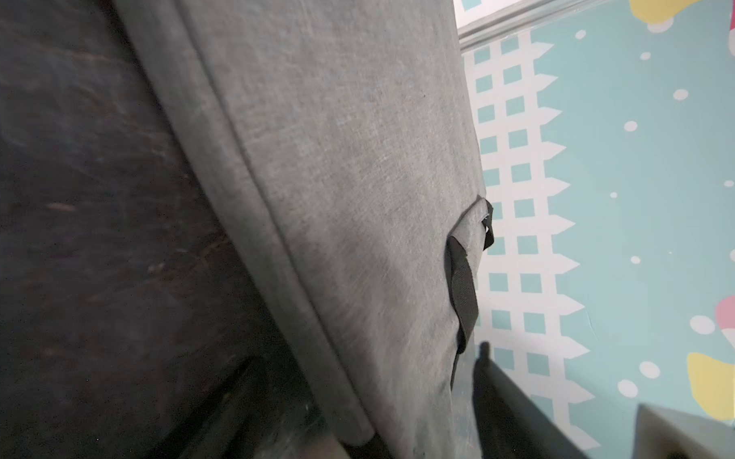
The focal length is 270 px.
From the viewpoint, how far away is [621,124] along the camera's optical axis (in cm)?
42.2

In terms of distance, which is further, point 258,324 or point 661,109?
point 661,109

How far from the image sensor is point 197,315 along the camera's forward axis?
0.283 ft

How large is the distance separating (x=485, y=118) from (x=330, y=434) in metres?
0.55

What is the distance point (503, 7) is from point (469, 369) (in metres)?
0.60

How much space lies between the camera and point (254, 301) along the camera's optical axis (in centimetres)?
10.4

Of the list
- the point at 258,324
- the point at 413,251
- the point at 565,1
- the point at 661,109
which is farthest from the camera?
the point at 565,1

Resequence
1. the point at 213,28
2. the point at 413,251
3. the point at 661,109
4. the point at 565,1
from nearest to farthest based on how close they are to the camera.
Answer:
1. the point at 213,28
2. the point at 413,251
3. the point at 661,109
4. the point at 565,1

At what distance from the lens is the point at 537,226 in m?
0.47

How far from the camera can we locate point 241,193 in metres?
0.07

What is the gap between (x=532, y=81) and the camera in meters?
0.49

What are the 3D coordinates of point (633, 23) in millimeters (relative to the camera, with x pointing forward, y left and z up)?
(429, -429, 312)

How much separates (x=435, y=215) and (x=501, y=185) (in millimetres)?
388

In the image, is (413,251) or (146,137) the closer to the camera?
(146,137)

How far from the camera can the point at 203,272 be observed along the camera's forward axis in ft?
0.29

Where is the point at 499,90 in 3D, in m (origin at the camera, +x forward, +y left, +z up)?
(0.519, -0.256, 0.253)

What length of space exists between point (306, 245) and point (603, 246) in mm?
506

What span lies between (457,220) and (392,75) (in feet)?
0.40

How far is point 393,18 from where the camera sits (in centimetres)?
15.4

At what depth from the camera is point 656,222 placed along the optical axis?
390 mm

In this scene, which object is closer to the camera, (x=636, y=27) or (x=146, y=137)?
(x=146, y=137)

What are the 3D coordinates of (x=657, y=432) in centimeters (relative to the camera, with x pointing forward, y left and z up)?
(9.3, -9.7, -6.3)

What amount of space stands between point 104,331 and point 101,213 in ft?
0.09
